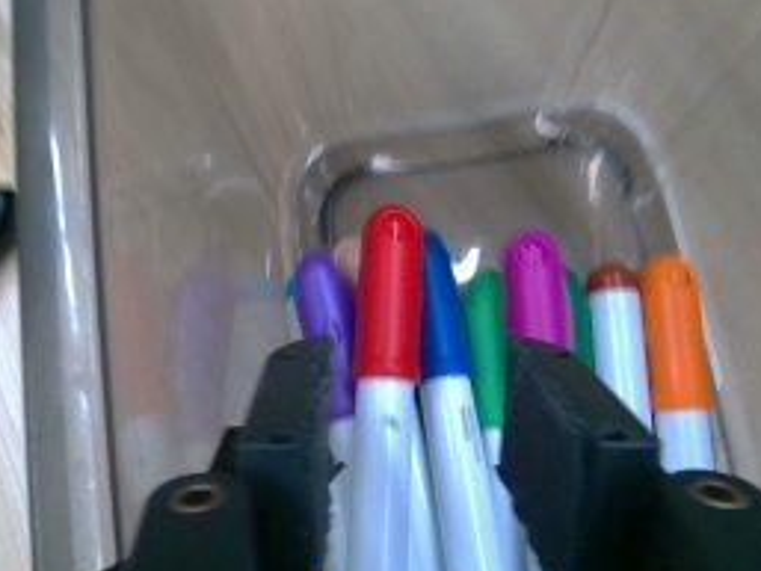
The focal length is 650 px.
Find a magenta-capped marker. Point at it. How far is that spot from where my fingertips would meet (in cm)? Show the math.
Where the fingertips would meet: pixel (413, 393), depth ≈ 11.2 cm
Magenta-capped marker: pixel (537, 297), depth ≈ 17.6 cm
Ahead = object depth − fingertip depth = 17.6 − 11.2 = 6.4 cm
Right of the fingertips ≈ 3.9 cm
Down from the fingertips ≈ -2.2 cm
Distance = √(ahead² + right² + down²) = √(6.4² + 3.9² + (-2.2)²) = 7.8 cm
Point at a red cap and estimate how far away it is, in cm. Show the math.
Location: (389, 291)
Opposite edges: (358, 290), (417, 293)
Span in the image = √((417 − 358)² + (293 − 290)²) = 59 px
Real span ≈ 1.5 cm
Distance from the camera = focal length × real span / span in the image = 650 × 1.5 / 59 = 16.5 cm
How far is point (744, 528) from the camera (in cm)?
6.4
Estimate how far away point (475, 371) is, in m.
0.175
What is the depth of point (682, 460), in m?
0.175
